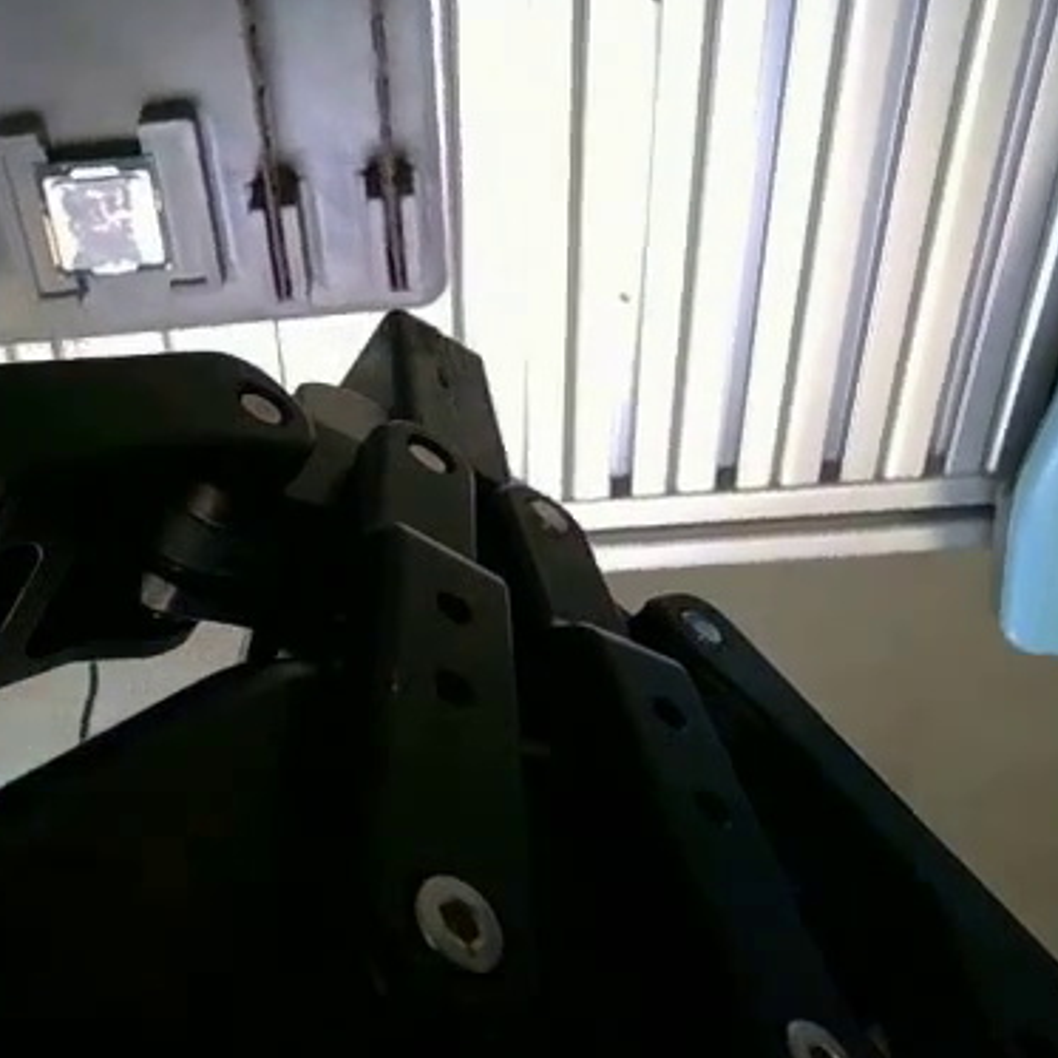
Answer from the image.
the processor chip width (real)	0.036 m
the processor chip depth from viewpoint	0.348 m
